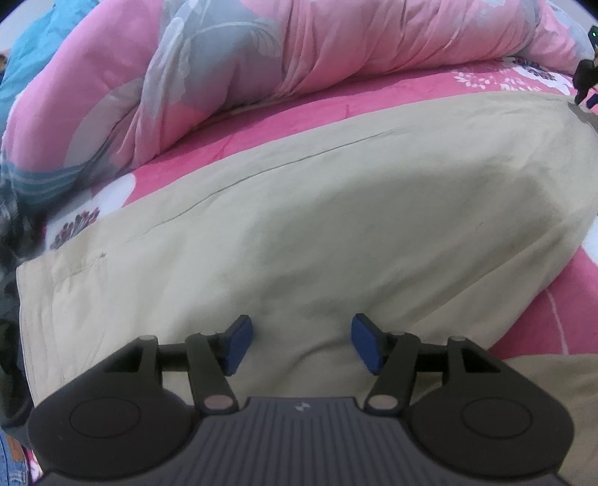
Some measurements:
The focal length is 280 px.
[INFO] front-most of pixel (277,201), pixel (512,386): Pixel (512,386).
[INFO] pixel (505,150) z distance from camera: 218 millimetres.
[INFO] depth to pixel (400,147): 239 millimetres.
